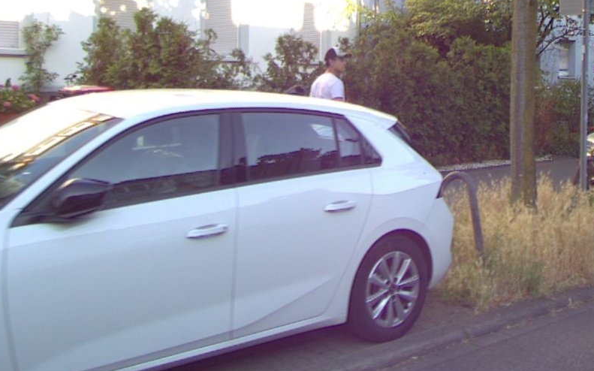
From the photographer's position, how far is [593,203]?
21.7 ft

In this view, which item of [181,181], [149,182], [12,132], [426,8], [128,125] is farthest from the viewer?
[426,8]

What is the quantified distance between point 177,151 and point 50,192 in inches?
36.7

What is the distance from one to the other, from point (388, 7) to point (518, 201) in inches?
539

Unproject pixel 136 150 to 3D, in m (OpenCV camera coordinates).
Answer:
(-1.07, -0.23, 5.00)

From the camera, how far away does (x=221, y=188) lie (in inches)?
214

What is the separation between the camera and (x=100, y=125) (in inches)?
141

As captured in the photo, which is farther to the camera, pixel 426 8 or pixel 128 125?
pixel 426 8

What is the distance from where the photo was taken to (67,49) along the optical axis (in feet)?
51.3

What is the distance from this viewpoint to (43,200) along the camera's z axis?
479 cm

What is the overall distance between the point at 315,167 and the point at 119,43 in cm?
973

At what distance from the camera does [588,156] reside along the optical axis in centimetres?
711

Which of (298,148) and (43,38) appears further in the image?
(43,38)

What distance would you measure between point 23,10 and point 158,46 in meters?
4.96

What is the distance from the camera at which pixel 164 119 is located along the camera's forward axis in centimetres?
366

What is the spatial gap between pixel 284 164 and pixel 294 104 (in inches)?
28.2

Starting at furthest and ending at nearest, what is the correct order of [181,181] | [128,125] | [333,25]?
[333,25] → [181,181] → [128,125]

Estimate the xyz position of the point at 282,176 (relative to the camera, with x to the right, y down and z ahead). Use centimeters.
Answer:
(-9, -6, 481)

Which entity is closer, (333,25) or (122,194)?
(122,194)

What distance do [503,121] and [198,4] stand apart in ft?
25.7

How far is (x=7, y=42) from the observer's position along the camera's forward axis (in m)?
15.0

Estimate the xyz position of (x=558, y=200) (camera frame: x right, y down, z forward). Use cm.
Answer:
(244, 13, 694)

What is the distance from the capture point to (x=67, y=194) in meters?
4.84
